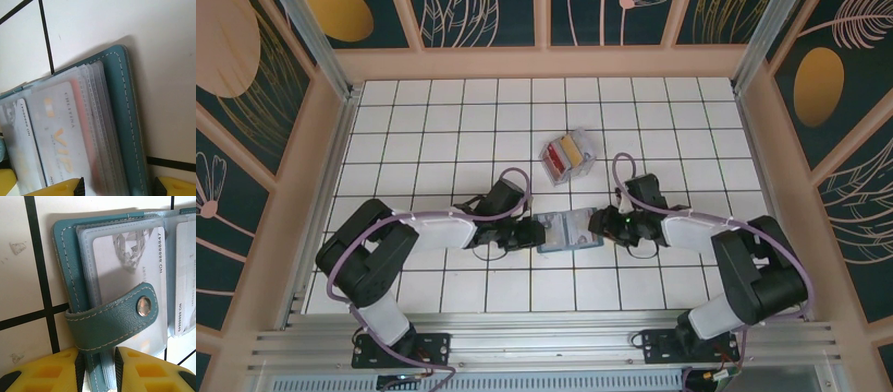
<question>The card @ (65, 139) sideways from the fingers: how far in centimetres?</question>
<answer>For the card @ (65, 139): 3.0 cm left.</answer>
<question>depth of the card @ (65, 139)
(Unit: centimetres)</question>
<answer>Estimated at 10.7 cm.</answer>
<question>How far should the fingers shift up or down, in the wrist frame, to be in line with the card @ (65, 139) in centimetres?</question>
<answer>Looks like 1.3 cm up.</answer>
